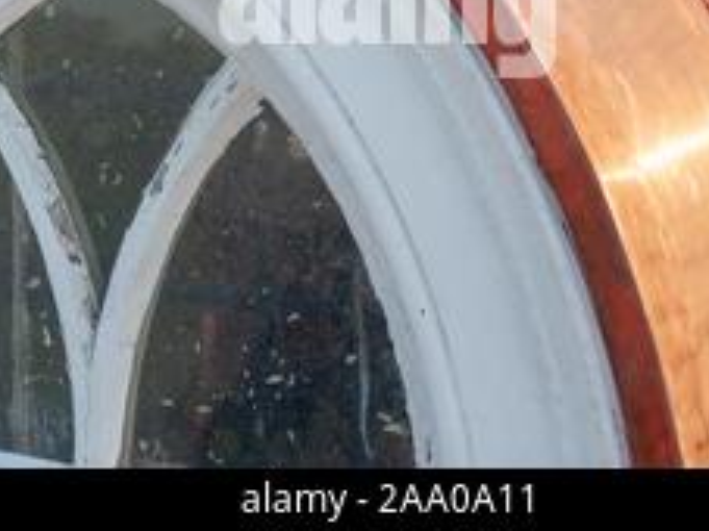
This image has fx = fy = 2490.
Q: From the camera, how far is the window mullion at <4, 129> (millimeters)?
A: The distance from the camera to the window mullion at <4, 129> is 2232 mm.
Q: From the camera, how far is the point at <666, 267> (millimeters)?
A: The distance from the camera to the point at <666, 267> is 1758 mm.
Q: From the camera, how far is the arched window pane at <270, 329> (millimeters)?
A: The distance from the camera to the arched window pane at <270, 329> is 2091 mm.
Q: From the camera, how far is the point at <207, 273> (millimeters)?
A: The distance from the camera to the point at <207, 273> is 2124 mm.
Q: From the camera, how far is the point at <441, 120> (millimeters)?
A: The distance from the camera to the point at <441, 120> is 1798 mm.
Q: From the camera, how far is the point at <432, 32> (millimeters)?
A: The distance from the camera to the point at <432, 32> is 1775 mm.
